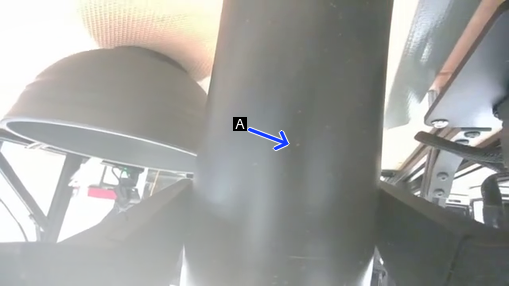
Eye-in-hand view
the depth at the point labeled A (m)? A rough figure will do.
0.08
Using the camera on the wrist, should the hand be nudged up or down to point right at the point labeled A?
up
